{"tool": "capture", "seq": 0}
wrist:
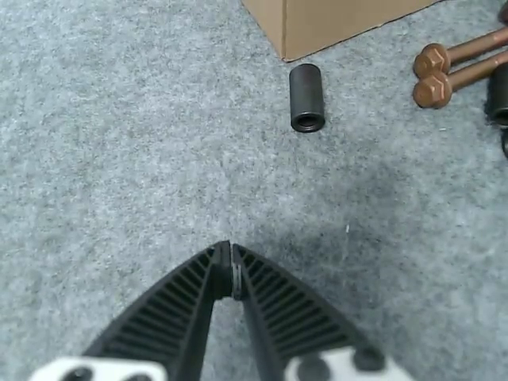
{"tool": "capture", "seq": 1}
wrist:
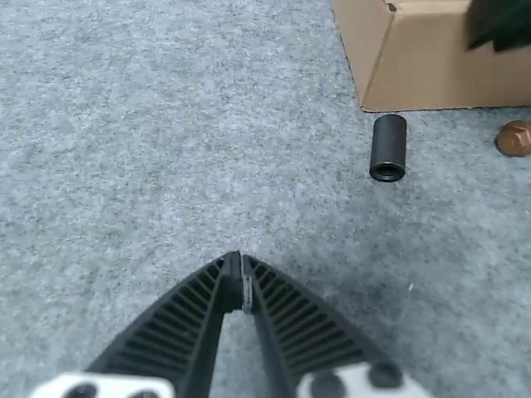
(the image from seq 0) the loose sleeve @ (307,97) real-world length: 1.5 inches
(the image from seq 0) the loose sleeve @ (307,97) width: 0.7 inches
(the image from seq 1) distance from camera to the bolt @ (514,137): 8.1 inches
